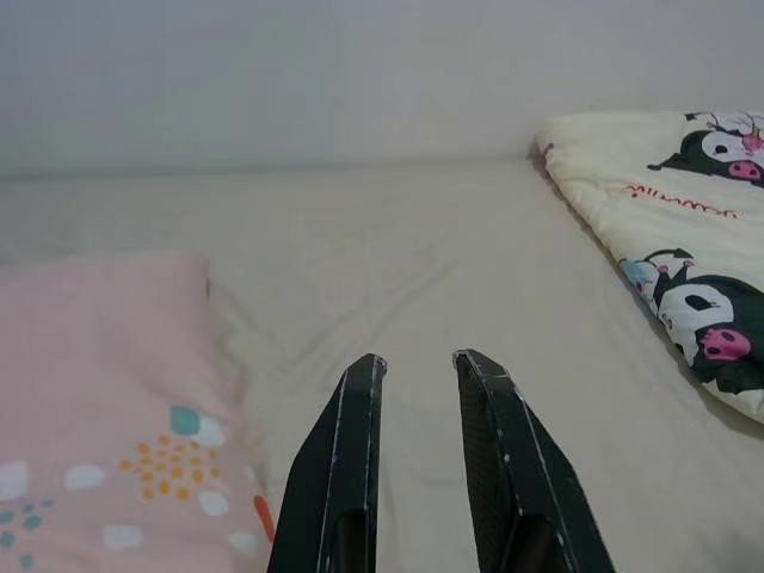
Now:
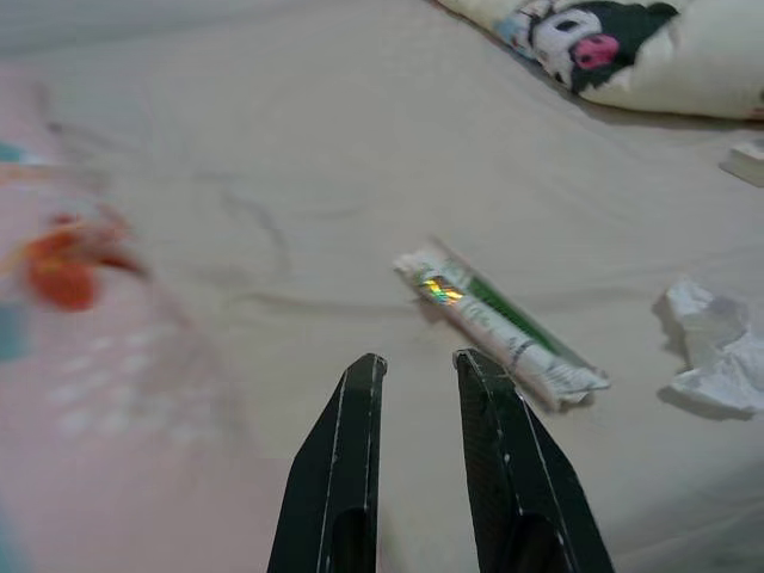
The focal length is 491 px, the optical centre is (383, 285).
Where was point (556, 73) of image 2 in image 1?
[679, 344]
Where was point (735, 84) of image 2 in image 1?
out of view
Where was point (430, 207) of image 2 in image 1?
hidden
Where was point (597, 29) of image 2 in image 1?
[730, 320]
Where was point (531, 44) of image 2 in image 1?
[657, 304]
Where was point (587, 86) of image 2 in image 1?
[711, 382]
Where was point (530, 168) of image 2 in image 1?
[642, 481]
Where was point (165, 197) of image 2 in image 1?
[291, 420]
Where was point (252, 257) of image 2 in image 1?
hidden
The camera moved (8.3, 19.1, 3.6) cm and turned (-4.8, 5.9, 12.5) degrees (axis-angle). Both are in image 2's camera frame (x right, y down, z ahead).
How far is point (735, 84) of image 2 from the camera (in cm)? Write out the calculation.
Match in image 1: out of view, so can't triangulate
Depth by eye ≈ 43.5 cm
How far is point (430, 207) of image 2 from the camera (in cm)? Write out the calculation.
Match in image 1: hidden, so can't triangulate
Depth by eye ≈ 39.7 cm
